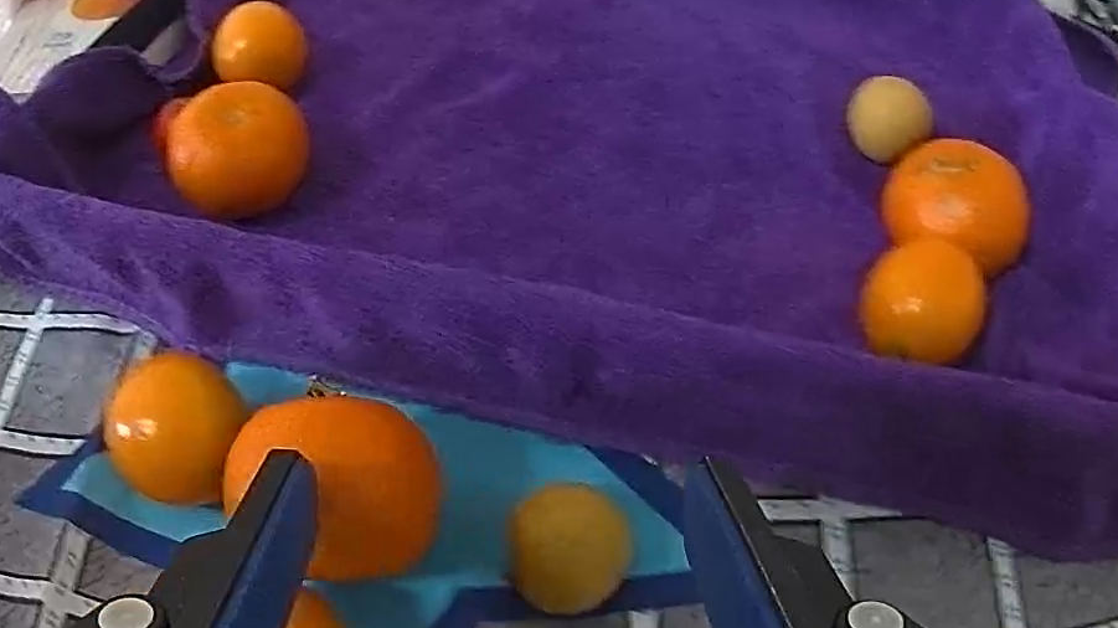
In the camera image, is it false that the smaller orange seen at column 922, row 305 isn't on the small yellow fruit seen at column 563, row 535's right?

Yes.

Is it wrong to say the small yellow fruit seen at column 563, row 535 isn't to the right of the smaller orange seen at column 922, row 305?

No.

